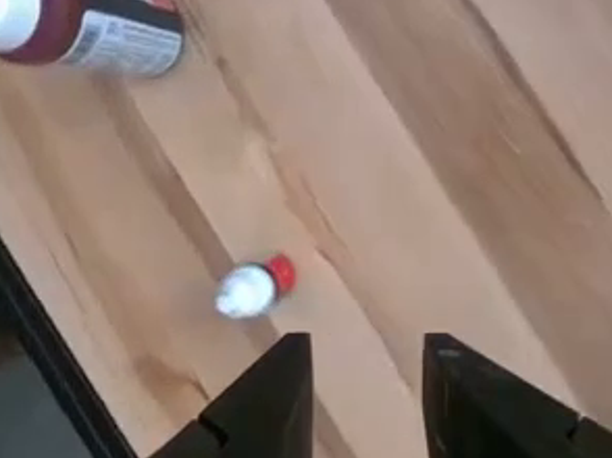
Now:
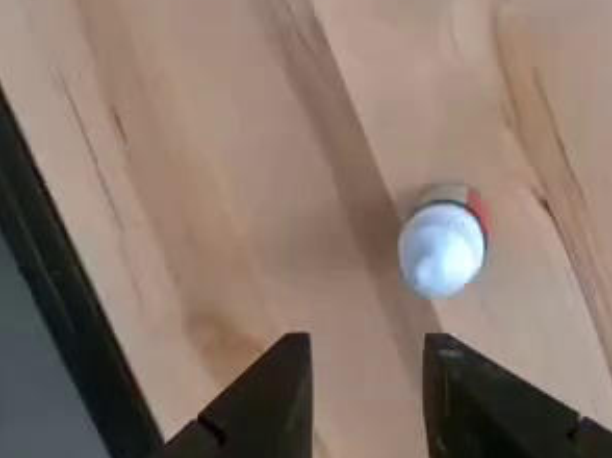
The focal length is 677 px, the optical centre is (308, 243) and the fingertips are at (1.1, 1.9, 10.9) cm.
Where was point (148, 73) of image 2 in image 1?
[83, 212]
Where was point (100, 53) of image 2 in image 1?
[54, 204]
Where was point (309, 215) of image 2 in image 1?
[193, 286]
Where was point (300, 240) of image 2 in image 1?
[192, 302]
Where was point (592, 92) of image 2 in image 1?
[333, 184]
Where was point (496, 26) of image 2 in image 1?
[272, 156]
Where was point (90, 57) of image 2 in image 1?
[49, 207]
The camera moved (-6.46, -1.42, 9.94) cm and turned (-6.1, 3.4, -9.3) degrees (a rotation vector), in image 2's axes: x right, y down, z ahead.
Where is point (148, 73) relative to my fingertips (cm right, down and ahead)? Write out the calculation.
Match in image 1: (83, 212)
Lens distortion: small
Without the rotation = (83, 212) rotated by (6.1, -3.4, 9.3) degrees = (48, 97)
Parallax in x = 48 − 148 = -100 px
Pixels from centre = 48 − 308 = -260 px
Depth = (focal length × move right − pixels from centre × move ahead) ÷ parallax = (677 × (-6.46) − (-260) × 9.94) ÷ (-100) = (-4373.42 − (-2584.4)) ÷ (-100) = -1789.02 ÷ (-100) = 17.9 cm
Right of the camera = (x − centre x) × depth ÷ focal length = (148 − 308) × 17.9 ÷ 677 = -4.2 cm
Down from the camera = (y − centre y) × depth ÷ focal length = (73 − 243) × 17.9 ÷ 677 = -4.5 cm
Offset = (right, down, depth) − fingertips = (-4.2, -4.5, 17.9) − (1.1, 1.9, 10.9) = (-5.3, -6.4, 7.0) cm
Would the fingertips close on that exact spot? no
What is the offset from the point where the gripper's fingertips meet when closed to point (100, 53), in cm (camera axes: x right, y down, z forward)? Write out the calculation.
Match in image 1: (54, 204)
Lens distortion: small
Without the rotation = (54, 204) rotated by (6.1, -3.4, 9.3) degrees = (19, 84)
Parallax in x = 19 − 100 = -81 px
Pixels from centre = 19 − 308 = -289 px
Depth = (focal length × move right − pixels from centre × move ahead) ÷ parallax = (677 × (-6.46) − (-289) × 9.94) ÷ (-81) = (-4373.42 − (-2872.66)) ÷ (-81) = -1500.76 ÷ (-81) = 18.5 cm
Right of the camera = (x − centre x) × depth ÷ focal length = (100 − 308) × 18.5 ÷ 677 = -5.7 cm
Down from the camera = (y − centre y) × depth ÷ focal length = (53 − 243) × 18.5 ÷ 677 = -5.2 cm
Offset = (right, down, depth) − fingertips = (-5.7, -5.2, 18.5) − (1.1, 1.9, 10.9) = (-6.8, -7.1, 7.6) cm
Would the fingertips close on that exact spot? no
